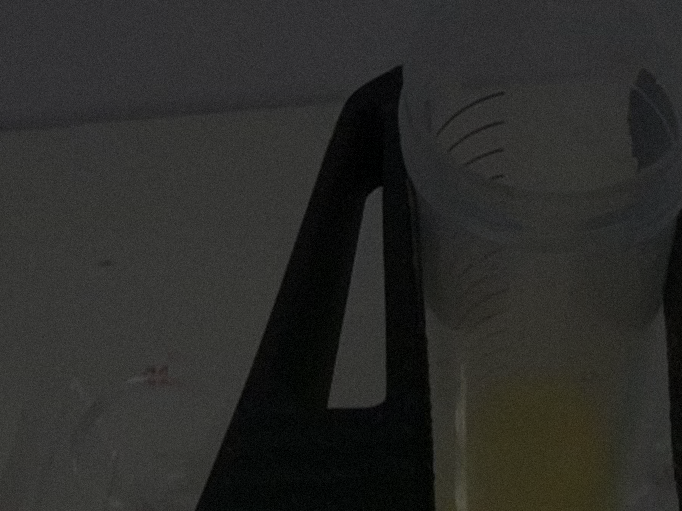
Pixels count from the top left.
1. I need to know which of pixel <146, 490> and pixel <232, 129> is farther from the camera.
pixel <232, 129>
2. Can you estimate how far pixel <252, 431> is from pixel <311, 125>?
~33.3 centimeters
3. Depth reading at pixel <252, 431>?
~8.0 centimeters
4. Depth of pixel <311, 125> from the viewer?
~40.6 centimeters
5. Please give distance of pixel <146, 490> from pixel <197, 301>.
~7.0 centimeters
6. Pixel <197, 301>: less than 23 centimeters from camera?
no
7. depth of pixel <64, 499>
~30.8 centimeters
